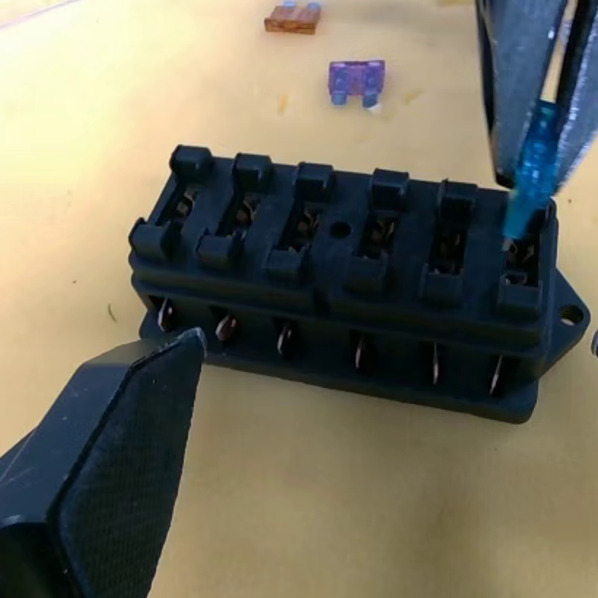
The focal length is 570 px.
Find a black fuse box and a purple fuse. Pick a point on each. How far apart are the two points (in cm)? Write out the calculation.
Black fuse box: at (374, 285), depth ≈ 11.8 cm
Purple fuse: at (349, 76), depth ≈ 19.5 cm
Difference across the image ≈ 7.2 cm
Depth difference = 19.5 - 11.8 = 7.7 cm
Straight-line distance = √(difference across the image² + depth difference²) = √(7.2² + 7.7²) = 10.5 cm
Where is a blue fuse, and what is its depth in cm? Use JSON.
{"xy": [537, 171], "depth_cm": 9.2}
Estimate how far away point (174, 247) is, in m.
0.132
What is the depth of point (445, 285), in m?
0.115
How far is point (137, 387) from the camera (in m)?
0.074
